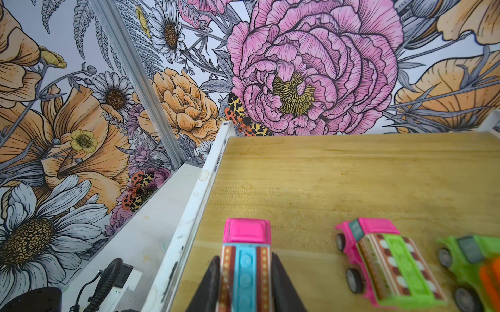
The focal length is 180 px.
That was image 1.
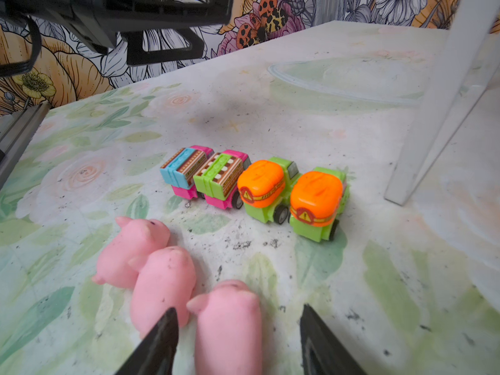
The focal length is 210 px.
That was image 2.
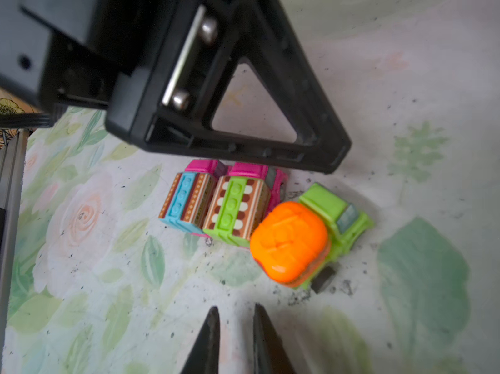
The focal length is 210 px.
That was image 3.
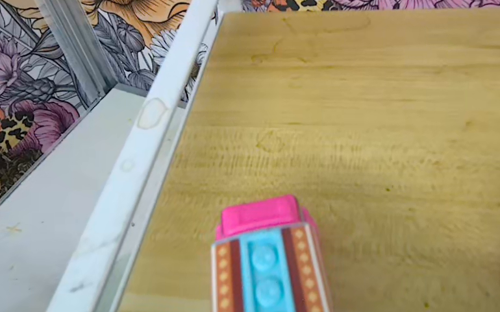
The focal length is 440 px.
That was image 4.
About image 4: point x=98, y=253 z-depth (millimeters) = 117
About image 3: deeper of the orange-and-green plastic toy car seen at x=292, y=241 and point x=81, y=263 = point x=81, y=263
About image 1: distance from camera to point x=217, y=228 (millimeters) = 149
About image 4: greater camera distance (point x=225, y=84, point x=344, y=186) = point x=225, y=84
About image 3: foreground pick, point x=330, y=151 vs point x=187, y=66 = point x=187, y=66
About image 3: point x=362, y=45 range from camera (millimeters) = 163
